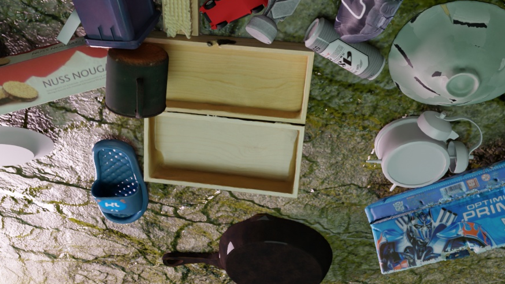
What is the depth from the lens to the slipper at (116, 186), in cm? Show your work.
Edges: (101, 140), (130, 223)
Real size across the view ≈ 15.9 cm
Size in pixels = √((130 - 101)² + (223 - 140)²) = 88 px
Focal length ≈ 530 px
Distance from the camera = focal length × real size / size in pixels = 530 × 15.9 / 88 = 95.8 cm
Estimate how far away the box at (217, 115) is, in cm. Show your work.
Edges: (144, 119), (305, 119)
Real size across the view ≈ 24.4 cm
Size in pixels = 305 - 144 = 161 px
Distance from the camera = focal length × real size / size in pixels = 530 × 24.4 / 161 = 80.3 cm
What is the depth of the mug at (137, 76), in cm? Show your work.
Edges: (143, 43), (143, 117)
Real size across the view ≈ 10.0 cm
Size in pixels = 117 - 43 = 74 px
Distance from the camera = focal length × real size / size in pixels = 530 × 10.0 / 74 = 71.6 cm
